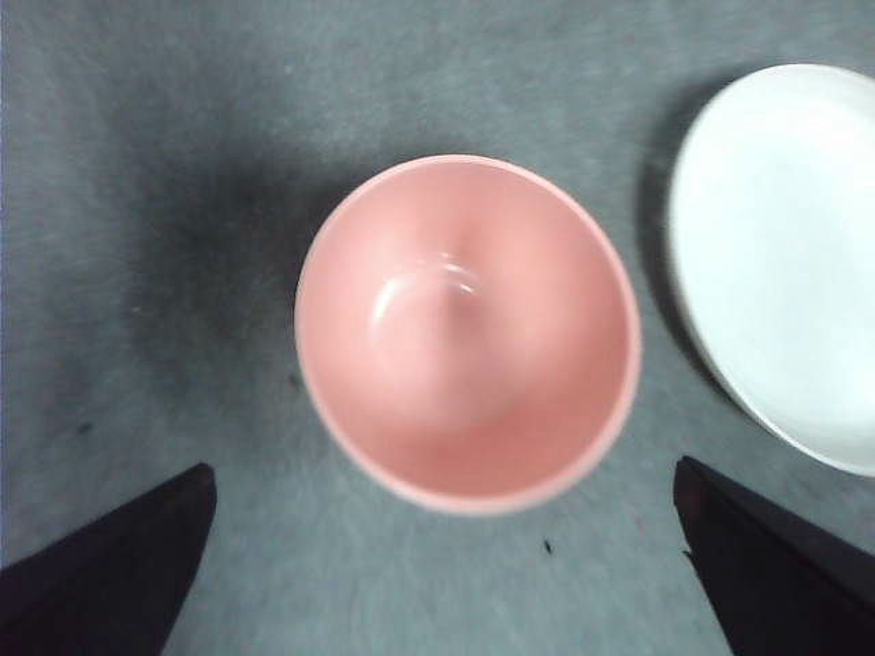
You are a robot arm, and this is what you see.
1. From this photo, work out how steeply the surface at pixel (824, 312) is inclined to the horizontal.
3°
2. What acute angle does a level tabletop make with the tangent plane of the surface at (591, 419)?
64°
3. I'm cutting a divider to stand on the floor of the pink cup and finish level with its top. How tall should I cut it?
5.0 cm
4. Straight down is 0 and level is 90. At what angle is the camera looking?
18°
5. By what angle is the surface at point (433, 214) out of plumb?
25°
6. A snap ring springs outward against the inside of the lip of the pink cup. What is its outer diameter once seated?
11.5 cm
